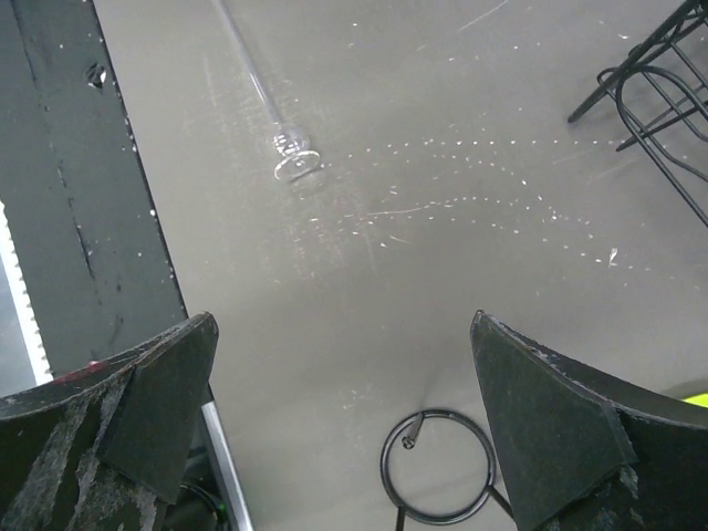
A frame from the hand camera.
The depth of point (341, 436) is 12.5 in.
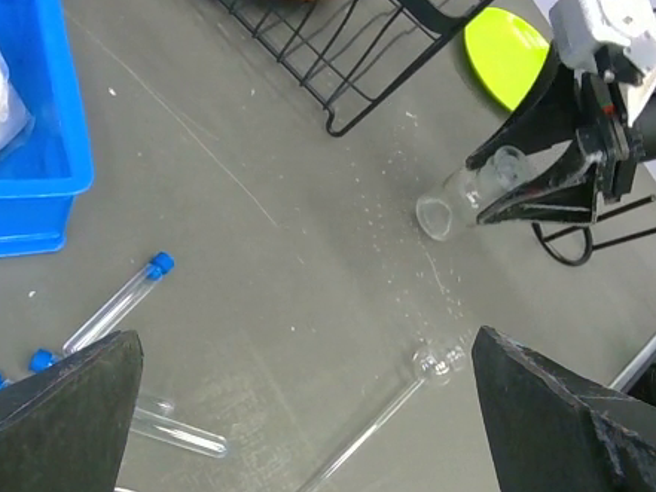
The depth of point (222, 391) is 14.2 in.
